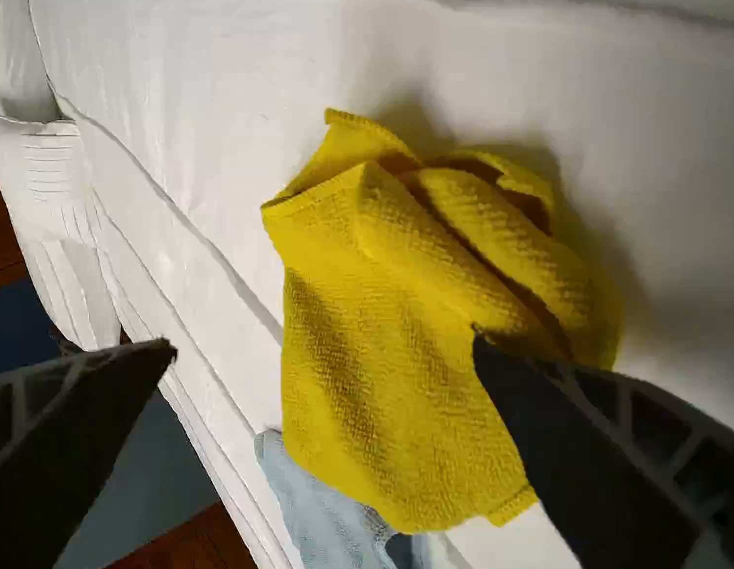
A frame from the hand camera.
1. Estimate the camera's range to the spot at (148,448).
In this image, the depth of the spot at (148,448) is roughly 231.7cm.
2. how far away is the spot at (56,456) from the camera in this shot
Along the camera's viewing axis, the spot at (56,456) is 7.0cm out.
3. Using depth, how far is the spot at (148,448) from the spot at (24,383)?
The straight-line distance between the spot at (148,448) and the spot at (24,383) is 259.8cm.
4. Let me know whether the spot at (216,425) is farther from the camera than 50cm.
yes
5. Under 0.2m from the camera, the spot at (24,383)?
yes
